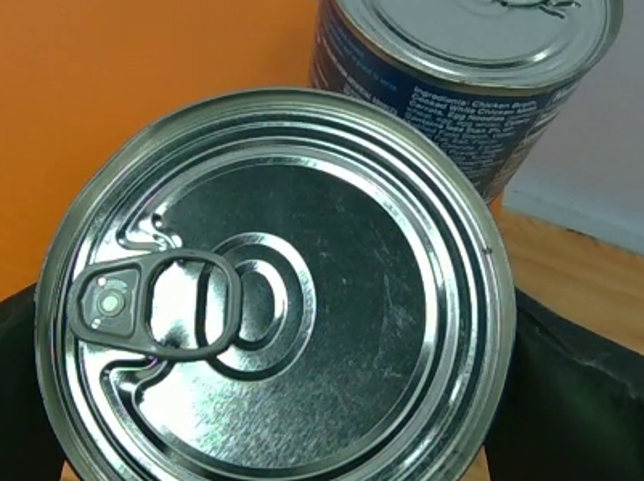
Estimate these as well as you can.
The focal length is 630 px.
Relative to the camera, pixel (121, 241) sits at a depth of 11.6 centimeters.
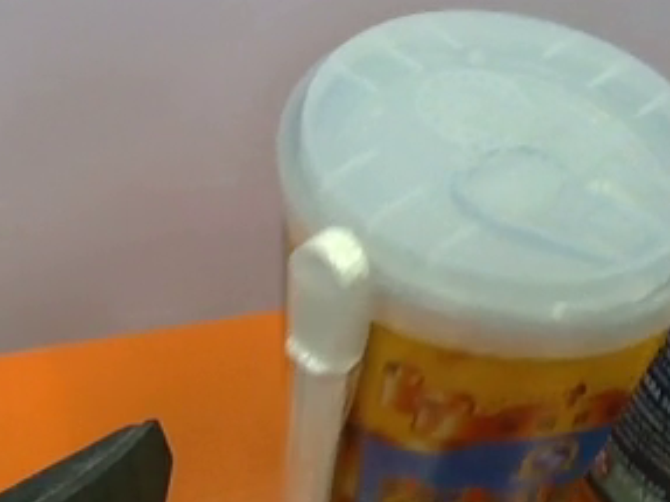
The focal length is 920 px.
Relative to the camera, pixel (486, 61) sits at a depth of 14.1 centimeters.
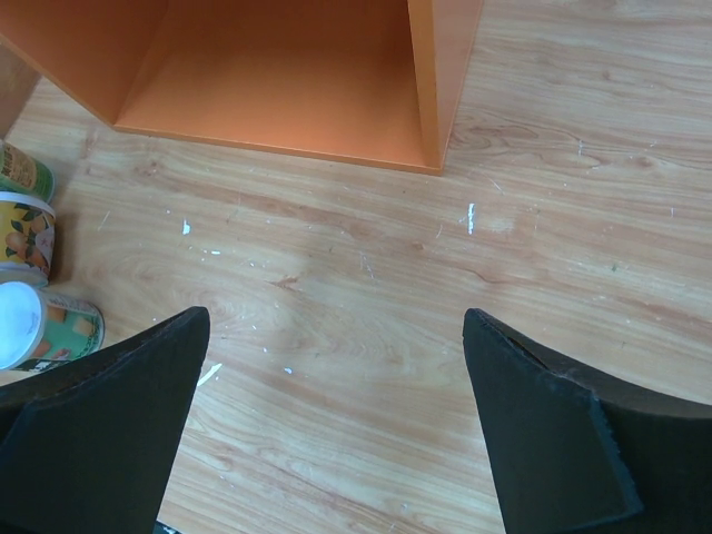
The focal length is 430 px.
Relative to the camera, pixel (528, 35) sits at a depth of 37.9 centimeters.
